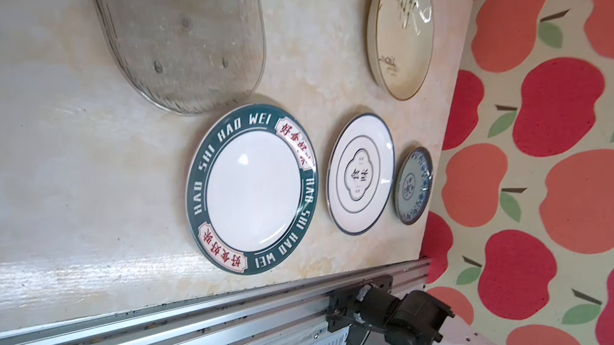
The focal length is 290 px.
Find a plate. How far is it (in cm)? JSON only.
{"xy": [250, 189], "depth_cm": 34.8}
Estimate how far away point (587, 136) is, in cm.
57.0
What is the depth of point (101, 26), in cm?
22.1
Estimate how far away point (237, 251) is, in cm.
33.7
